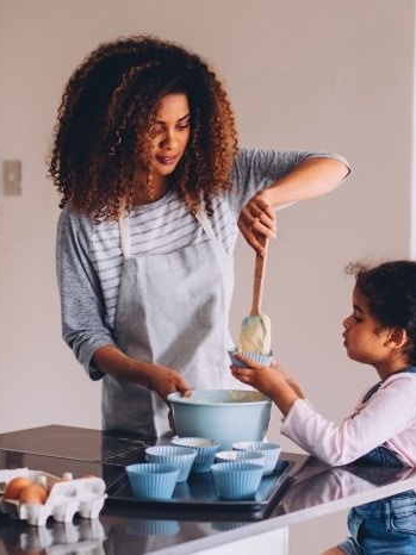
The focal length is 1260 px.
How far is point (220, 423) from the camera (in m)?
2.051
